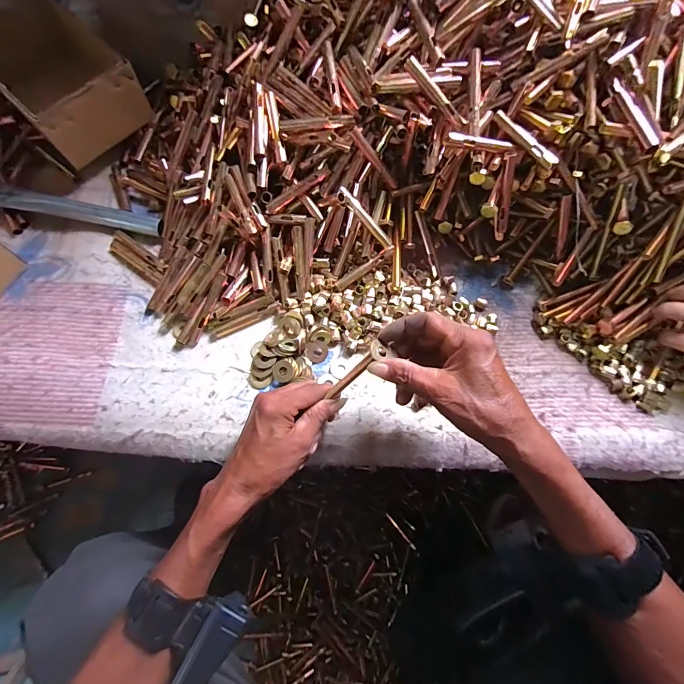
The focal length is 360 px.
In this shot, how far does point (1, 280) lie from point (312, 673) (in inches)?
31.97

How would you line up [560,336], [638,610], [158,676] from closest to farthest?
[638,610] → [158,676] → [560,336]

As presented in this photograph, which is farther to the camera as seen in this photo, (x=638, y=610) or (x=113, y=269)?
(x=113, y=269)

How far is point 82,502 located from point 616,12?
3.763 feet

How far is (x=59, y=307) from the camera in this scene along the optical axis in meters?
0.429

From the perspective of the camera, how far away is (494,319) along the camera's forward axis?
1.431 ft

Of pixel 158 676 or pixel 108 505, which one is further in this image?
pixel 108 505

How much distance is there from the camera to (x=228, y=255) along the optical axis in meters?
0.443

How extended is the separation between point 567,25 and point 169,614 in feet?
2.050

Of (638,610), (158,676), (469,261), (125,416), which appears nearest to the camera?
(638,610)

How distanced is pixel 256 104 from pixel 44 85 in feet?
1.086

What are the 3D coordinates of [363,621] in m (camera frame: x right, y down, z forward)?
(0.042, 0.543, 0.702)

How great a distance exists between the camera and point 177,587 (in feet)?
0.943

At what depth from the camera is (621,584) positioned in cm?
24.2

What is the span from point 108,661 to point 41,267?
42.3 cm

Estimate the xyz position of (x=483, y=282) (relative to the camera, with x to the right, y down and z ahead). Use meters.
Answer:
(0.181, -0.076, 0.465)

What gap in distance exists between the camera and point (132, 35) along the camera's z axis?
565 millimetres

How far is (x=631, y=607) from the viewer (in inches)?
9.45

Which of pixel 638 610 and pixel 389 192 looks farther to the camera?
pixel 389 192

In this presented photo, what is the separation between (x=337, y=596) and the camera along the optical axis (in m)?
0.696

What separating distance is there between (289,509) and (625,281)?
666mm

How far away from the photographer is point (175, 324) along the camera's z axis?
425 mm

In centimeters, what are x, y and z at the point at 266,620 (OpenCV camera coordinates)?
(-14.8, 54.6, 70.6)
